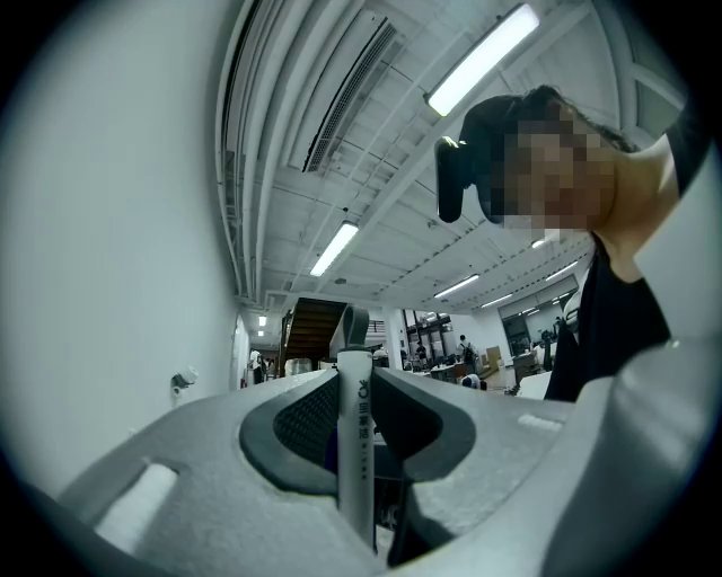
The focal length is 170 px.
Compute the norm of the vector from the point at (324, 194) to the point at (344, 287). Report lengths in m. 2.37 meters.
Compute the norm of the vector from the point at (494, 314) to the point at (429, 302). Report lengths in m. 2.80 meters.
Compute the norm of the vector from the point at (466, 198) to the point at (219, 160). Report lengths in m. 2.65 meters.
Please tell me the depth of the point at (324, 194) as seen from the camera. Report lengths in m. 1.76 meters.
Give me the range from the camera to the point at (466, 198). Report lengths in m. 1.87 meters.
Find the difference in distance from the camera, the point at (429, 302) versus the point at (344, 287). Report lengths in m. 0.90 meters.
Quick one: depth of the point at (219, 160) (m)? 0.89 meters.
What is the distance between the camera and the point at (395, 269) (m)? 3.46 meters.
